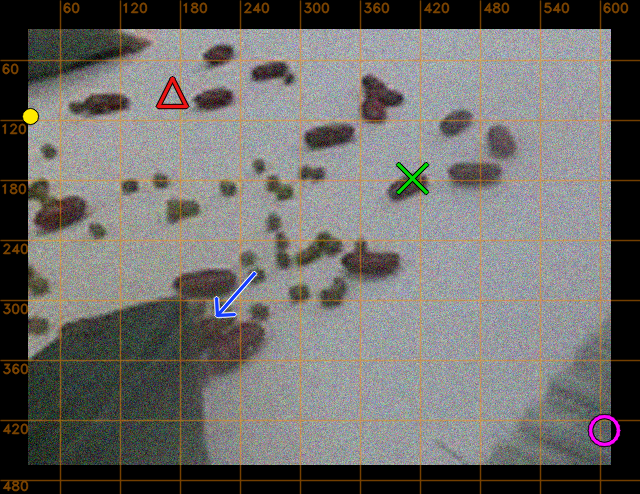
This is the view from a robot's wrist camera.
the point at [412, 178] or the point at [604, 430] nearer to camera point at [604, 430]
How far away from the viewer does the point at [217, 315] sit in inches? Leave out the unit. 9
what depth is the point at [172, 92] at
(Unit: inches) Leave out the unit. 15
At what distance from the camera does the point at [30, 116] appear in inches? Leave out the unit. 15
